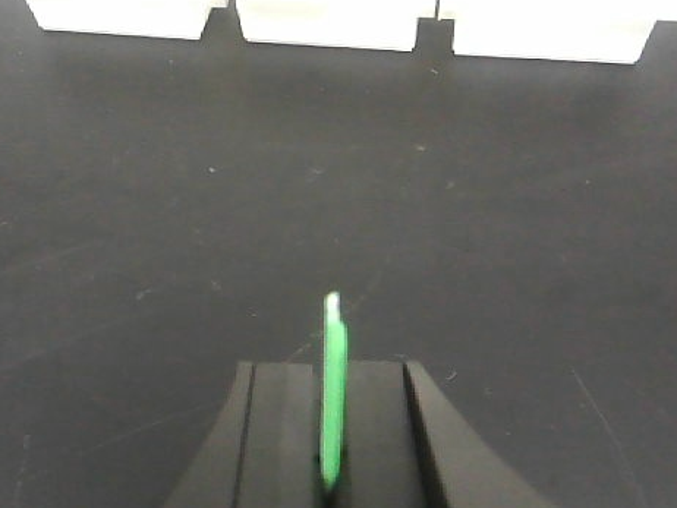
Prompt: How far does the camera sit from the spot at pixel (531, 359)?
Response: 371 mm

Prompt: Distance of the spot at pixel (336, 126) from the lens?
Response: 481 mm

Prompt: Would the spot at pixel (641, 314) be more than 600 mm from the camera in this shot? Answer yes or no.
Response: no

